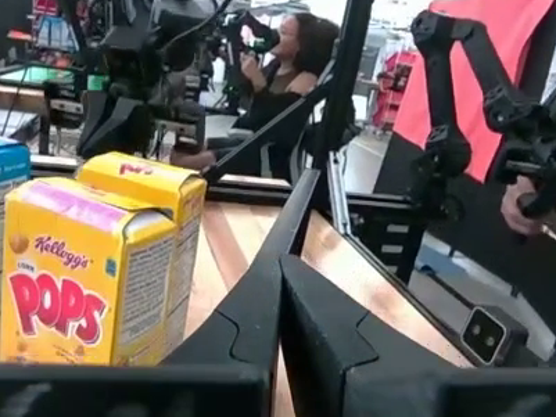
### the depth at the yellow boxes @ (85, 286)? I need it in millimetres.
About 199 millimetres.

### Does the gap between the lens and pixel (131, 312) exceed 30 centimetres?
No.

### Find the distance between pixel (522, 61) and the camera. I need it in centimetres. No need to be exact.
About 255 centimetres.

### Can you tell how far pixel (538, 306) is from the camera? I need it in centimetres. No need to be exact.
About 269 centimetres.

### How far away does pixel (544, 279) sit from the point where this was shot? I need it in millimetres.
About 2673 millimetres.

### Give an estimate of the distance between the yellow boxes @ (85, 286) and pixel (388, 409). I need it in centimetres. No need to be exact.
About 18 centimetres.

